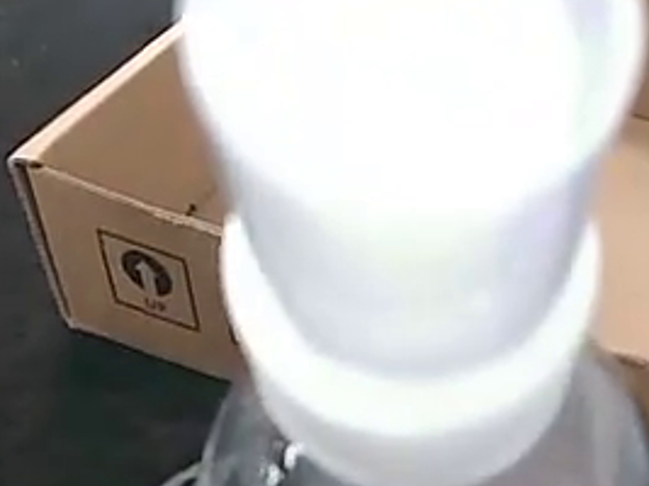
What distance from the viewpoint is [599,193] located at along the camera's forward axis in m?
0.30

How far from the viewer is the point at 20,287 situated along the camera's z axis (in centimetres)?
29.4

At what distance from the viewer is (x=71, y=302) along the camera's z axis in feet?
0.90

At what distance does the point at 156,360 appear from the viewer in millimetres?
270

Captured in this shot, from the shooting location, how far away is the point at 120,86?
0.874 feet

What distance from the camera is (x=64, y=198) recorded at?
0.821 ft

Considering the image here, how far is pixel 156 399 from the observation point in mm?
260

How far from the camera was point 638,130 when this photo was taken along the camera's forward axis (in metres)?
0.33
